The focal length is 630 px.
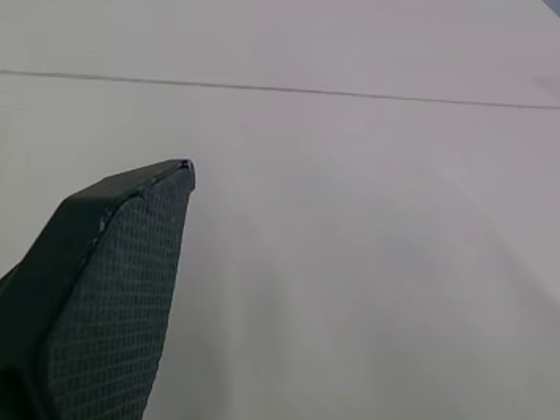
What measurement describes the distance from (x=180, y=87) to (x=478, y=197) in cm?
12.9

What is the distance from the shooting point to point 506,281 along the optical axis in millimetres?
202

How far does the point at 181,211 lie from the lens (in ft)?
0.327

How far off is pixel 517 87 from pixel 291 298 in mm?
211

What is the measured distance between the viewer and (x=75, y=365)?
0.214ft

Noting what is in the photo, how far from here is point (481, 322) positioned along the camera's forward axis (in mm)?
186

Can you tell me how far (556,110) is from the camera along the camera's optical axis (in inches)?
12.34

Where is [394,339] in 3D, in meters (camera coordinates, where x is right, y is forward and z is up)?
(0.032, 0.176, -0.036)

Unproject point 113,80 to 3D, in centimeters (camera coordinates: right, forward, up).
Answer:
(-6.7, 25.6, 5.3)

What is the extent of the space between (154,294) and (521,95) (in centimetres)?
28.2

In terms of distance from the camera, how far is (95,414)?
7.0cm

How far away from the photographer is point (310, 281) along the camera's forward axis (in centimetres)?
18.8

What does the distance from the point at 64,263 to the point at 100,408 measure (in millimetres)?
16

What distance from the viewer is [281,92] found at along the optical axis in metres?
0.272

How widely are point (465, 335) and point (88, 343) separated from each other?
13.7 centimetres

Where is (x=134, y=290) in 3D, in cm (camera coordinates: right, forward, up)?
(-1.8, 7.9, -1.0)

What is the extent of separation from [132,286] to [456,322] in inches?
5.09

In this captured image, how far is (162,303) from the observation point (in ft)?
0.297
